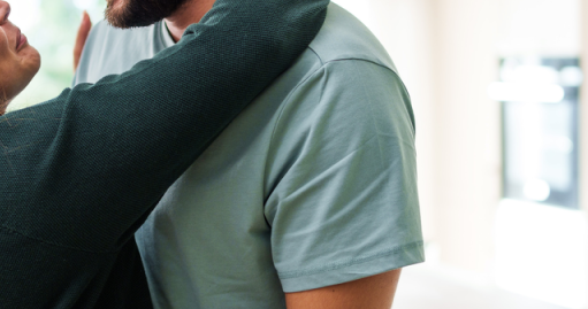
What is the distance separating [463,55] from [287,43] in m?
4.30

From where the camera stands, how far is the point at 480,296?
240 cm

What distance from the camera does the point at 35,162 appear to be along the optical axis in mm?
1045

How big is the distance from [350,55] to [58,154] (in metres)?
0.35

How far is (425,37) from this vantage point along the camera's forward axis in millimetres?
5511

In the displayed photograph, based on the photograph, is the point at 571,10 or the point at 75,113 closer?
the point at 75,113

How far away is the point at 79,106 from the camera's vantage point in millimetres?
1065

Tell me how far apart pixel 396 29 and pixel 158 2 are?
166 inches

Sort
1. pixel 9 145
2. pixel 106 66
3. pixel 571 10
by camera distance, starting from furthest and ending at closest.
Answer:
pixel 571 10
pixel 106 66
pixel 9 145

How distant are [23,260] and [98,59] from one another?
2.03ft

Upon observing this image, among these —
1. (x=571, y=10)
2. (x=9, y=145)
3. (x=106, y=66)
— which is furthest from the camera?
(x=571, y=10)

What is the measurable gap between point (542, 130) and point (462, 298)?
7.99ft

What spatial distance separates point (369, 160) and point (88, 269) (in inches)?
12.9

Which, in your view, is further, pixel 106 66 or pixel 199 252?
pixel 106 66

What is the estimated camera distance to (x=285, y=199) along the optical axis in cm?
113

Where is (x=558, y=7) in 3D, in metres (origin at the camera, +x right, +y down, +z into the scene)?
(1.13, -0.63, 4.50)

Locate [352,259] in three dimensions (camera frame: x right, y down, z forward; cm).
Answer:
(6, 11, 109)

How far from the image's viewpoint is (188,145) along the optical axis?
42.5 inches

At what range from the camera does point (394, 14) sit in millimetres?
5456

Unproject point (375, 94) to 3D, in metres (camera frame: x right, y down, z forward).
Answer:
(0.09, -0.07, 1.15)

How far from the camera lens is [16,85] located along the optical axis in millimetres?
1317

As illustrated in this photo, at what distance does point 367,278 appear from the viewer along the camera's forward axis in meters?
1.10
